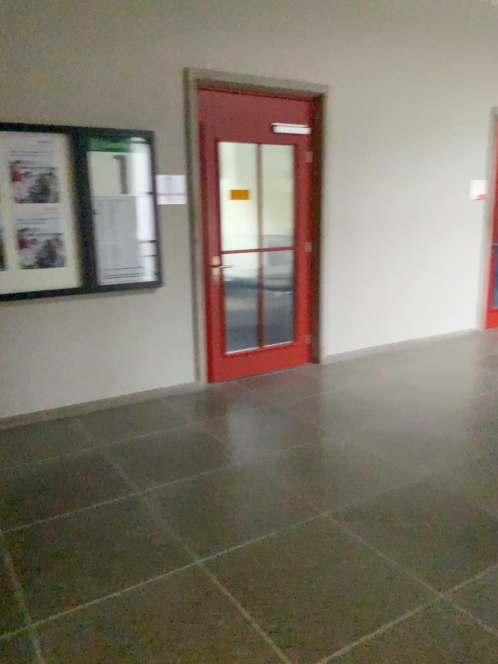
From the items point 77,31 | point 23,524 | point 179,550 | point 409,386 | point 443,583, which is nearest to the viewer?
point 443,583

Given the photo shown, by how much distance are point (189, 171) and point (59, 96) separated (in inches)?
40.5

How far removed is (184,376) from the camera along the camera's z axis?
4.46m

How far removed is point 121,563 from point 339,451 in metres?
1.51

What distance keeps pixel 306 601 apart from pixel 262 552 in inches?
13.4

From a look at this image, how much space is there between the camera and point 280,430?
3.65 metres

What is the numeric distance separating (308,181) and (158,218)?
1.47 meters

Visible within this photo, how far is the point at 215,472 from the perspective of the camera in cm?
309

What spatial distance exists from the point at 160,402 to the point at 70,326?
2.87 ft

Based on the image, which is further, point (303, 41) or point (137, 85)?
point (303, 41)

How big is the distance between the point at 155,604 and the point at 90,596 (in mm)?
258

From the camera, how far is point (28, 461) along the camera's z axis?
3.24 m

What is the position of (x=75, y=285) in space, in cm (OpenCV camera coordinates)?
(-122, -28, 390)

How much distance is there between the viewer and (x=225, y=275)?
4902 millimetres

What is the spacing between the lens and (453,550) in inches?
92.7

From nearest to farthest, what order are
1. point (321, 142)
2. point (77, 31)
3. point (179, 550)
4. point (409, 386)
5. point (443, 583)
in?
point (443, 583)
point (179, 550)
point (77, 31)
point (409, 386)
point (321, 142)

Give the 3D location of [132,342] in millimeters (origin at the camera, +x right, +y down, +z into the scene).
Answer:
(-882, 135, 4203)

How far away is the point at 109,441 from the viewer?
352cm

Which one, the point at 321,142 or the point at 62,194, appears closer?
the point at 62,194

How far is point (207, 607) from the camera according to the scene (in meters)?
2.04

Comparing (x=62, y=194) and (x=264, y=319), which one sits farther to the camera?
(x=264, y=319)

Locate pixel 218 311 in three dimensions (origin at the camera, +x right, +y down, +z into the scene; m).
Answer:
(-0.24, -0.11, 4.50)

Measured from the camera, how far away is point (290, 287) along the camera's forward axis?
194 inches
